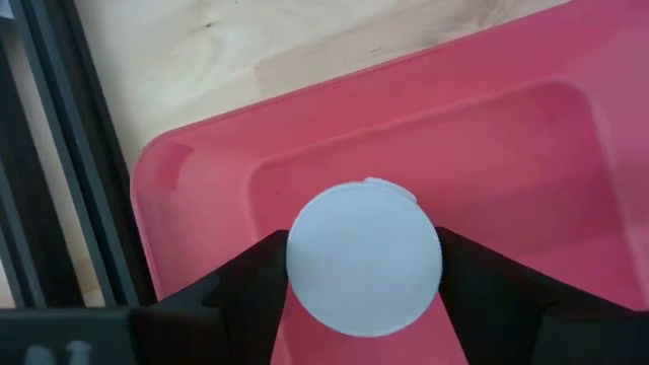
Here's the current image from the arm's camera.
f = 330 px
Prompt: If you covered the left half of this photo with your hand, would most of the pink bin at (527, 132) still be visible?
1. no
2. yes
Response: 2

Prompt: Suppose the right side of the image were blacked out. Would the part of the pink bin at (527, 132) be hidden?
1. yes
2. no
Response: 1

